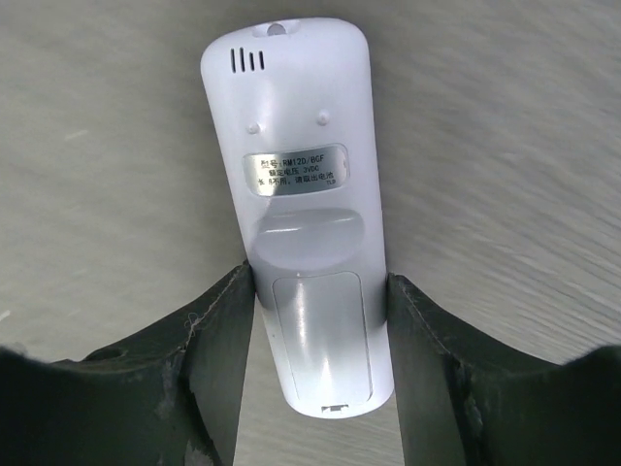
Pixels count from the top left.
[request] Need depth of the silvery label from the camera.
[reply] 11.9 cm
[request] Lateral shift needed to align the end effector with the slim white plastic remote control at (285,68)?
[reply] 0.8 cm to the left
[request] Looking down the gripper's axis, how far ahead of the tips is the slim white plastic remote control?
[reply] 1.9 cm
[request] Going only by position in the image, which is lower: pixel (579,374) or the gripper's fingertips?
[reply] Pixel (579,374)
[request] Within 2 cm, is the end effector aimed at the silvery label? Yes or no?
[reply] No
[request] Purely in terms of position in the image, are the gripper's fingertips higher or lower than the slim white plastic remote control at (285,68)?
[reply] Lower
